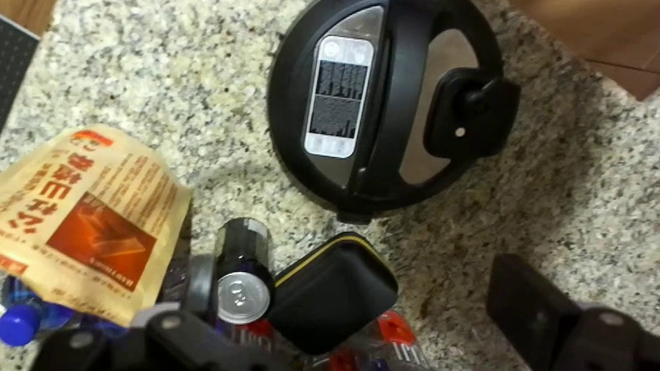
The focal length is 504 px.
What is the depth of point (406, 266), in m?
0.59
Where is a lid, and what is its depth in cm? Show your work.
Location: (392, 99)
Edge pixels: (272, 145), (496, 39)
Apparent size = sqrt((496 - 272)^2 + (145 - 39)^2) = 248 px
True size: about 22.0 cm
Depth = focal length * true size / apparent size = 504 * 22.0 / 248 = 44.7 cm
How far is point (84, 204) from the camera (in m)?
0.42
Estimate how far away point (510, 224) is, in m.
0.56
